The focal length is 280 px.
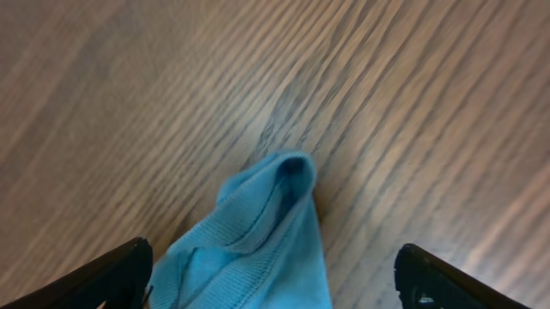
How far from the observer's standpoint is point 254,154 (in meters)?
0.141

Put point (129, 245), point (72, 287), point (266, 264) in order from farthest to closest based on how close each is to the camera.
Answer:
point (266, 264) → point (129, 245) → point (72, 287)

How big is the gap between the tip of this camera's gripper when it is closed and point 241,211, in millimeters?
37

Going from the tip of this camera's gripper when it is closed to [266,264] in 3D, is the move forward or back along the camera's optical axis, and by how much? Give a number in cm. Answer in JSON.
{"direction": "forward", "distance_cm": 3.2}

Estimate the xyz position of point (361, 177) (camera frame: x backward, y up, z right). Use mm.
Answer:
(-137, -11, 42)

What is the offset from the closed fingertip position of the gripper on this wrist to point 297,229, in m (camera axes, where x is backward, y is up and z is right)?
(-0.036, -0.001, 0.011)

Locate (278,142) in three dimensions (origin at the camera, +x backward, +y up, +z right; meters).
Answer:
(-0.140, 0.007, 0.001)

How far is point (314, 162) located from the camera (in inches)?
5.45

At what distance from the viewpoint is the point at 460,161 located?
0.135 m

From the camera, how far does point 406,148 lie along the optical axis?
137 mm

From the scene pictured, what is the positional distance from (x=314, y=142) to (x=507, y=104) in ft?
0.316

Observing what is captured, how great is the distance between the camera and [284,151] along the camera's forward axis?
14.0 centimetres

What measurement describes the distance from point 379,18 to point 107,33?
5.65 inches

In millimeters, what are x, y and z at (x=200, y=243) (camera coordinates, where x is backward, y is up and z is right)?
(-127, -40, -34)

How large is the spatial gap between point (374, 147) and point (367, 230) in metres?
0.041

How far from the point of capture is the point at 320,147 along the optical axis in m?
0.139

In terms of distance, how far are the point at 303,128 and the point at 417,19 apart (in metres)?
0.080

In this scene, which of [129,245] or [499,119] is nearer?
[129,245]

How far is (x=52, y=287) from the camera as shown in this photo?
0.060 m

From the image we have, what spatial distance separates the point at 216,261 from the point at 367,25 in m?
0.138

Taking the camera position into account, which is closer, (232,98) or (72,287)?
(72,287)

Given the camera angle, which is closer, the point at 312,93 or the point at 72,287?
the point at 72,287

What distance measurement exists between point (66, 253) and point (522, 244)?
22.5 cm

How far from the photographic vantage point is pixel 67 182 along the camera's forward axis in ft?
0.474

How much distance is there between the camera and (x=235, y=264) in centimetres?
12.7

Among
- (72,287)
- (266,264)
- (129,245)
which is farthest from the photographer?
(266,264)

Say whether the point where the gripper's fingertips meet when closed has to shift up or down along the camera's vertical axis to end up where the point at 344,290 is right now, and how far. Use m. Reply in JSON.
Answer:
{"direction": "down", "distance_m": 0.032}
